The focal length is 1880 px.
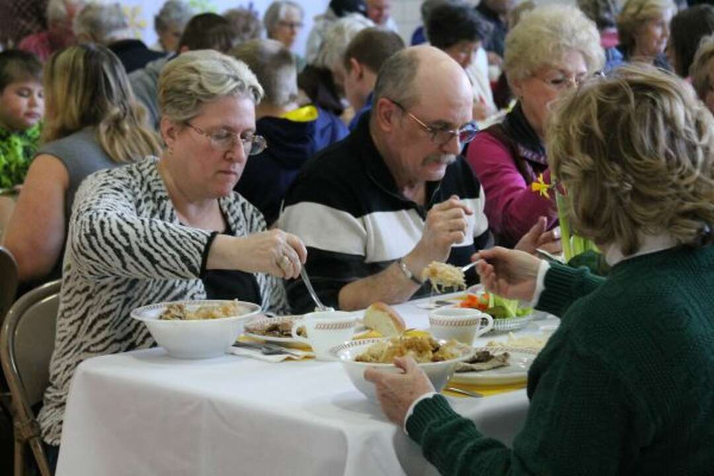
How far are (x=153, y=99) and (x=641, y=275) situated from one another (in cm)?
709

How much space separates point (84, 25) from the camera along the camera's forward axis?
10655 millimetres

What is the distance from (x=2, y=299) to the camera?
18.7 ft

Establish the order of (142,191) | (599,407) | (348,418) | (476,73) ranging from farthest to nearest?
(476,73) > (142,191) > (348,418) > (599,407)

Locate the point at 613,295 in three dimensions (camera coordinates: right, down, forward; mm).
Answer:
(371, 83, 2728)

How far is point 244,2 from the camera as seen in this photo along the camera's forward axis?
14.5 m

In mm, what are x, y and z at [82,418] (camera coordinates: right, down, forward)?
(-561, 369, 3853)

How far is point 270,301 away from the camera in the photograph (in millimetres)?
4960

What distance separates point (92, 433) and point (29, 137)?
5.31 meters

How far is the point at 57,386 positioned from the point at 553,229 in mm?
1745

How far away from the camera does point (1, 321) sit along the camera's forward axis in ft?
18.9

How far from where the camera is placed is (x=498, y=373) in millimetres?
3414

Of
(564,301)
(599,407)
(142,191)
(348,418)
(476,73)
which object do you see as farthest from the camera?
(476,73)

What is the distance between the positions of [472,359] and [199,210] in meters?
1.41

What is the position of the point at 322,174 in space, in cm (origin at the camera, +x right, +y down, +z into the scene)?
(-9, -17, 516)

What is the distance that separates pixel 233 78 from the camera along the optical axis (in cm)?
466

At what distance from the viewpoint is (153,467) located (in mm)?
3656

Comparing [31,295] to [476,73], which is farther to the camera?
[476,73]

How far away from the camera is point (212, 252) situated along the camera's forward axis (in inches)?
159

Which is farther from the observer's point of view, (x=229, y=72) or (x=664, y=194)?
(x=229, y=72)

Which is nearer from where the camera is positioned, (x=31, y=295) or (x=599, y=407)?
(x=599, y=407)

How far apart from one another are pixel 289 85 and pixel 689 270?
15.5ft

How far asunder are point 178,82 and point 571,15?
230cm
